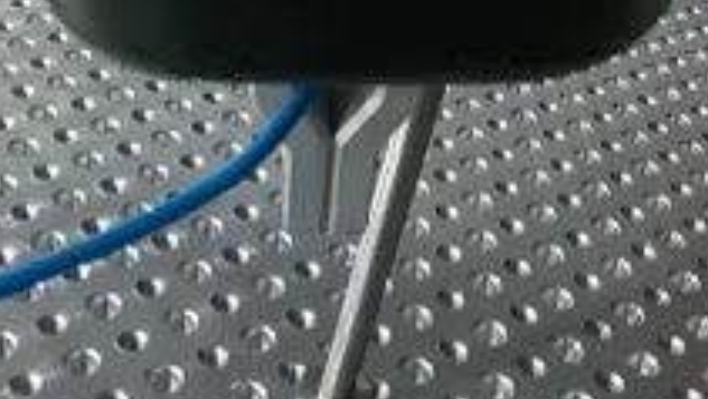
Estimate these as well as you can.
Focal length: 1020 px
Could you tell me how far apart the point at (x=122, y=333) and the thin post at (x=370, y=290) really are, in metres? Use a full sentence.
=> The thin post at (x=370, y=290) lies at a distance from the point at (x=122, y=333) of about 0.071 metres.
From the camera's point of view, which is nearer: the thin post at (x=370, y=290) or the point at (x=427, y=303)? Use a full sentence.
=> Of the thin post at (x=370, y=290) and the point at (x=427, y=303), the lower depth value goes to the thin post at (x=370, y=290).
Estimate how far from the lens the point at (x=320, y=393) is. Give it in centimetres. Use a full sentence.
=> From the lens, the point at (x=320, y=393) is about 23.4 centimetres away.
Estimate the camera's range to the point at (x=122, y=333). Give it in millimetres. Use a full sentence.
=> The depth of the point at (x=122, y=333) is 247 millimetres.
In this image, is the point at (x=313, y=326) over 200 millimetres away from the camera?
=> Yes
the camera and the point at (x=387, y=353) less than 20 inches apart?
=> Yes
